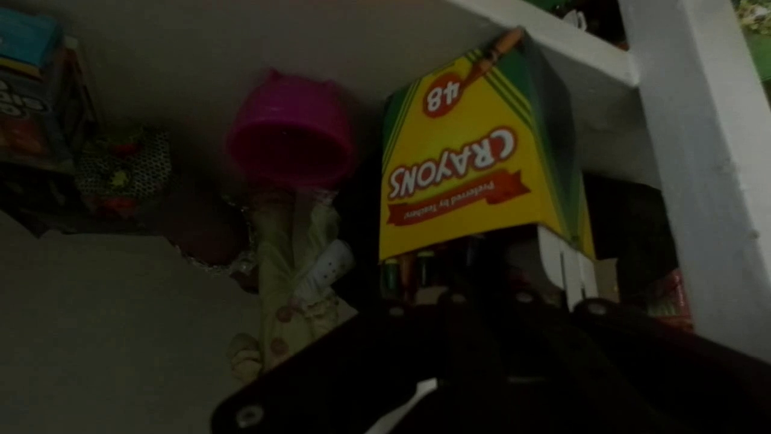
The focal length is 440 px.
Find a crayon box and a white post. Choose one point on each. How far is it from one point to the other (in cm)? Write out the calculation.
Crayon box: pixel (458, 163), depth ≈ 16.7 cm
White post: pixel (717, 181), depth ≈ 16.6 cm
Offset across the image ≈ 9.7 cm
Depth offset = 16.7 - 16.6 = 0.1 cm
Straight-line distance = √(offset across the image² + depth offset²) = √(9.7² + 0.1²) = 9.7 cm
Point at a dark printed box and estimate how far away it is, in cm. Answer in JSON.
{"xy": [30, 121], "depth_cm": 19.2}
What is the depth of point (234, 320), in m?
0.459
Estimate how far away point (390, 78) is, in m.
0.203
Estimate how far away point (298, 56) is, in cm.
19.2
